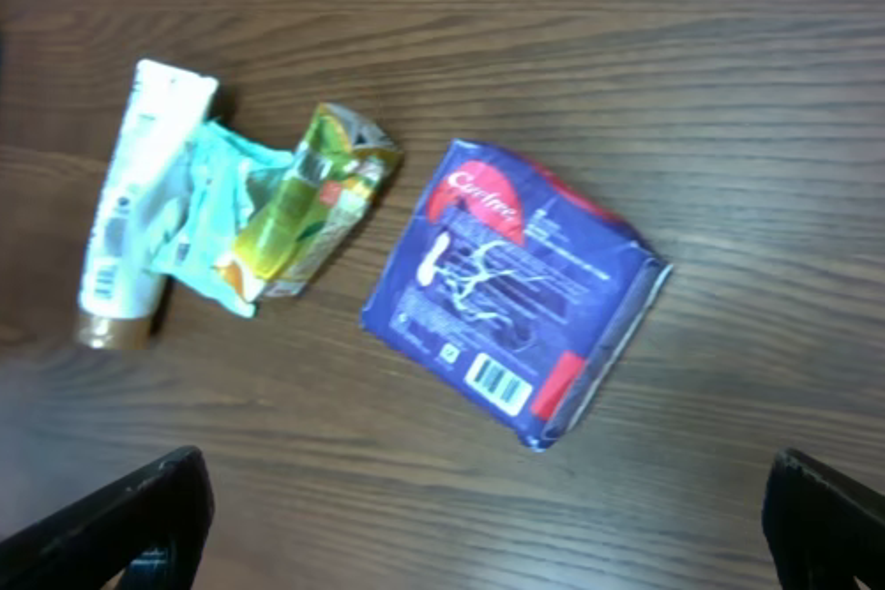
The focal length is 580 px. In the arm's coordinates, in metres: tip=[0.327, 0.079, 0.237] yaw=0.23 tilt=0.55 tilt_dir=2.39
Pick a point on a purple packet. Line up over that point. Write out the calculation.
Purple packet: at (521, 279)
Spot straight below the gripper: (615, 346)
Gap right in the picture ≈ -0.045 m
Gap up in the picture ≈ 0.033 m
Picture right, in the arm's axes = (cos(yaw), sin(yaw)) = (cos(0.23), sin(0.23)) = (0.974, 0.228)
Picture up, in the arm's axes = (-sin(yaw), cos(yaw)) = (-0.228, 0.974)
Move = gap right · picture right + gap up · picture up = -0.045 · (0.974, 0.228) + 0.033 · (-0.228, 0.974) = (-0.051, 0.022) m
Target = tip + move = (0.327, 0.079) + (-0.051, 0.022) = (0.276, 0.101) m
Length of the move = √((-0.051)² + 0.022²) = 0.056 m
Already lined up (within 0.02 m)? 0.056 ≥ 0.02, so no
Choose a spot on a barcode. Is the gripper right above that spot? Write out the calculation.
Barcode: at (491, 378)
Spot straight below the gripper: (615, 346)
Gap right in the picture ≈ -0.061 m
Gap up in the picture ≈ -0.019 m
Picture right, in the arm's axes = (cos(yaw), sin(yaw)) = (cos(0.23), sin(0.23)) = (0.974, 0.228)
Picture up, in the arm's axes = (-sin(yaw), cos(yaw)) = (-0.228, 0.974)
Move = gap right · picture right + gap up · picture up = -0.061 · (0.974, 0.228) + (-0.019) · (-0.228, 0.974) = (-0.055, -0.032) m
Target = tip + move = (0.327, 0.079) + (-0.055, -0.032) = (0.272, 0.047) m
Length of the move = √((-0.055)² + (-0.032)²) = 0.064 m
Lined up (within 0.02 m)? 0.064 ≥ 0.02, so no
